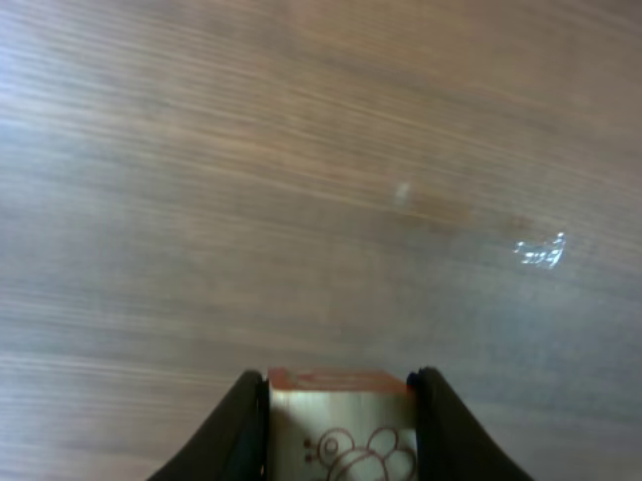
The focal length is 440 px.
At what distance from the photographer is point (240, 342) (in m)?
0.18

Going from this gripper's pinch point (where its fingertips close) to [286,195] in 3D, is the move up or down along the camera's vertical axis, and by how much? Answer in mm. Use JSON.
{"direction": "up", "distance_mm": 52}

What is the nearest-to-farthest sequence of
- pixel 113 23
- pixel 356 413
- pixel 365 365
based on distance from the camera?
pixel 356 413, pixel 113 23, pixel 365 365

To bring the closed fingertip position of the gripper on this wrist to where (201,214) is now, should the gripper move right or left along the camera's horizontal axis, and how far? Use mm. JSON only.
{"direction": "left", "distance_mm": 51}

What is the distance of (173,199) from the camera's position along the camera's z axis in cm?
17.2

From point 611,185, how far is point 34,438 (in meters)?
0.28

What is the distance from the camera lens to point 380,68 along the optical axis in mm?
180

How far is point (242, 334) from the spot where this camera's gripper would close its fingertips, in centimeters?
9.4

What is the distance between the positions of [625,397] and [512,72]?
17.9 centimetres

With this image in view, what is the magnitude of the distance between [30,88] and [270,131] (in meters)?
0.09

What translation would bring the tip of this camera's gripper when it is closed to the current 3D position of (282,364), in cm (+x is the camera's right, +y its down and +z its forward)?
(-2.0, 1.9, 9.1)

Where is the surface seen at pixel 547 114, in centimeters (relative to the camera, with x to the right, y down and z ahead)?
(10.5, -5.8, 19.5)

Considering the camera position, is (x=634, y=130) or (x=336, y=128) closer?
(x=336, y=128)

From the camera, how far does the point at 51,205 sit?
0.540 ft

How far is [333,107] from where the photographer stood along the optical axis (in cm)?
17.8

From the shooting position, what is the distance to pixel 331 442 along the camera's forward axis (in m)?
0.08

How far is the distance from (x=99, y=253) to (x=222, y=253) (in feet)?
0.15

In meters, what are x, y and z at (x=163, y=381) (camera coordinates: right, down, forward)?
(-0.064, 0.057, 0.179)

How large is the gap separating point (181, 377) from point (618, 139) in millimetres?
229

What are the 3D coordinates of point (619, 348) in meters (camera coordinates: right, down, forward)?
(0.156, 0.056, 0.217)

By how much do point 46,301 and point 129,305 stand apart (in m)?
0.03

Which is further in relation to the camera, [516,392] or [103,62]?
[516,392]

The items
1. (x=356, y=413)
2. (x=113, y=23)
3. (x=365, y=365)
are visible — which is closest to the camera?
(x=356, y=413)

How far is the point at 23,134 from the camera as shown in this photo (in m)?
0.16

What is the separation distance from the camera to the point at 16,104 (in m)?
0.16

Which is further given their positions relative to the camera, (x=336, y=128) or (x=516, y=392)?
(x=516, y=392)

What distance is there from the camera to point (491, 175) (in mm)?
193
